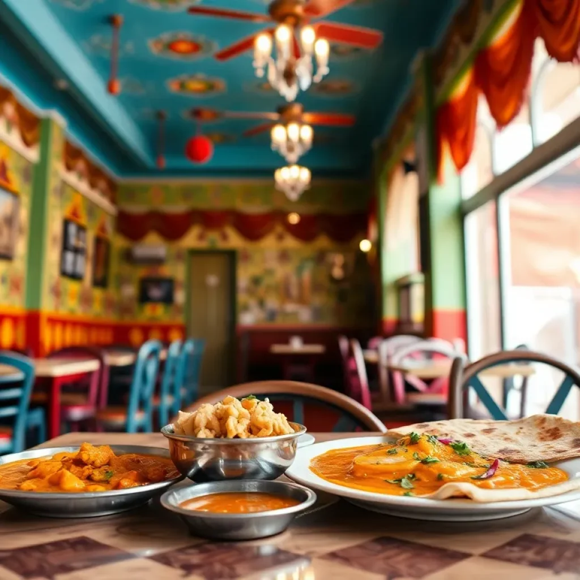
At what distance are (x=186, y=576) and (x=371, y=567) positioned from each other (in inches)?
7.5

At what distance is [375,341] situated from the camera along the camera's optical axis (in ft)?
22.9

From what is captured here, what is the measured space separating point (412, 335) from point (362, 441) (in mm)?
5758

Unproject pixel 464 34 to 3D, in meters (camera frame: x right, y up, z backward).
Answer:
(1.47, 2.17, -4.83)

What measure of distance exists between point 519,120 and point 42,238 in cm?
520

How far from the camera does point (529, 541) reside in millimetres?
680

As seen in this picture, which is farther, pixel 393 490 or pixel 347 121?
pixel 347 121

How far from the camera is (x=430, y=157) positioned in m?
5.85

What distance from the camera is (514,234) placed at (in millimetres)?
5133

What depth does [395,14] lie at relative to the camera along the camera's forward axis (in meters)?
5.35

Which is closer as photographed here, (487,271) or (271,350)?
(487,271)

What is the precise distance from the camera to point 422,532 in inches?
28.1

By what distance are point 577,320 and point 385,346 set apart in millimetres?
2148

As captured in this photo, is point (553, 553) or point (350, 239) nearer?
point (553, 553)

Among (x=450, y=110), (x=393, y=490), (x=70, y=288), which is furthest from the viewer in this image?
(x=70, y=288)

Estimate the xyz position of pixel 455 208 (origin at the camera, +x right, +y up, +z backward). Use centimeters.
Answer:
(169, 84, -583)

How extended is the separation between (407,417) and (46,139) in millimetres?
5384

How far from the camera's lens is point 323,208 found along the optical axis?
32.7 ft

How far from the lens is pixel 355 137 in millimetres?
8555

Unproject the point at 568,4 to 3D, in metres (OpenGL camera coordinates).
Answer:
(1.50, 1.54, -3.08)

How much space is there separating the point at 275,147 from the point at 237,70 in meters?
1.22

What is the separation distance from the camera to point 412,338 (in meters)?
5.79

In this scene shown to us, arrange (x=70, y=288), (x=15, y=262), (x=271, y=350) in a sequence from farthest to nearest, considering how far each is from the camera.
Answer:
(x=271, y=350)
(x=70, y=288)
(x=15, y=262)
